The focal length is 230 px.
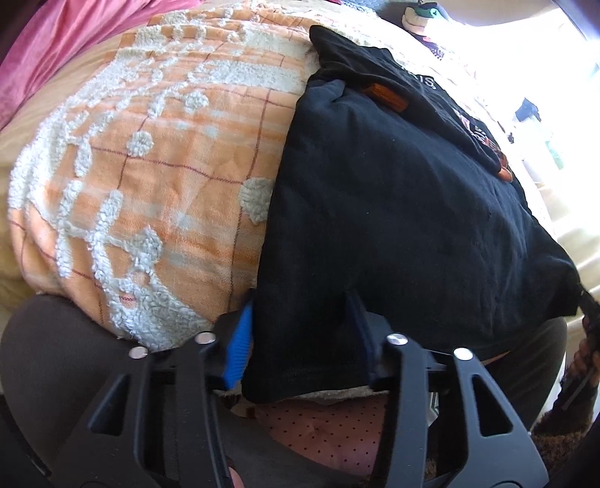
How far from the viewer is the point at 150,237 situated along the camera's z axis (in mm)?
99

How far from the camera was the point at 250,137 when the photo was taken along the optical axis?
131 mm

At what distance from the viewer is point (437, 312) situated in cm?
13.1

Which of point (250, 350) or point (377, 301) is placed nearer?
point (250, 350)

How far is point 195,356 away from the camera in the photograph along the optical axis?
0.06m

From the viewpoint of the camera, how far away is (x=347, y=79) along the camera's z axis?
18.0 cm

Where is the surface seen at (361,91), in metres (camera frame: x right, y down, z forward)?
(0.060, -0.144, 0.186)

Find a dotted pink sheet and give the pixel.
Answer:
(322, 428)

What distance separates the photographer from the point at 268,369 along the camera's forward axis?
0.324ft

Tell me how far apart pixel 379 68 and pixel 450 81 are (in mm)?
634

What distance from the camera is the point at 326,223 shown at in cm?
11.7

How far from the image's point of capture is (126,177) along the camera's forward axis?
0.10 m

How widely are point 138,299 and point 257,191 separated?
87 mm

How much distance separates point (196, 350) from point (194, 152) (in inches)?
4.11

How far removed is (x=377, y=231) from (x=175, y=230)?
10.9 centimetres

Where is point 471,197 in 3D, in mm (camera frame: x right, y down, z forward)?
(152, -37, 161)

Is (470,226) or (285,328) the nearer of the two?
(285,328)
